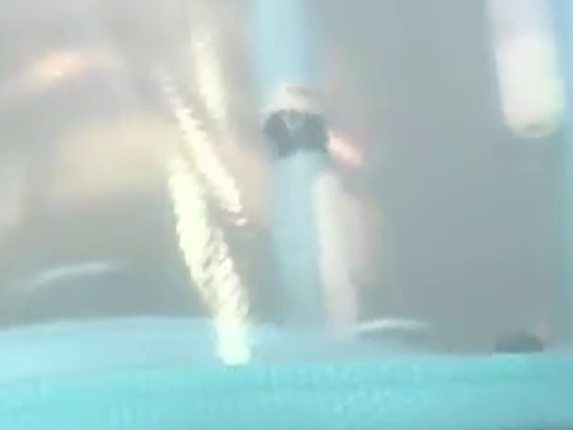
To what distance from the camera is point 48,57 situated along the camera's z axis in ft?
0.640

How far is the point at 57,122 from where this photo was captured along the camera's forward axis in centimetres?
19.0

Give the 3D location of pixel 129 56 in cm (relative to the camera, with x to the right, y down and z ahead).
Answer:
(-3.6, -3.6, 19.4)

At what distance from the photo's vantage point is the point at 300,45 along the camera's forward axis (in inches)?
7.43

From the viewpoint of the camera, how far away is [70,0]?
0.647 feet

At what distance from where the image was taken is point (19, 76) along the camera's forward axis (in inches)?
7.65

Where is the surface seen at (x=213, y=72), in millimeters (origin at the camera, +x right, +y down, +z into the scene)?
(-16, -32, 191)

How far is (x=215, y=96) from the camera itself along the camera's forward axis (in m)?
0.188

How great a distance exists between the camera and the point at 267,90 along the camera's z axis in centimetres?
18.6

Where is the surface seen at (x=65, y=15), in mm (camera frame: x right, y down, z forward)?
(-50, -46, 197)

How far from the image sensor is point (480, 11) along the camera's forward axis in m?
0.178

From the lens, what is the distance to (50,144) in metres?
0.188
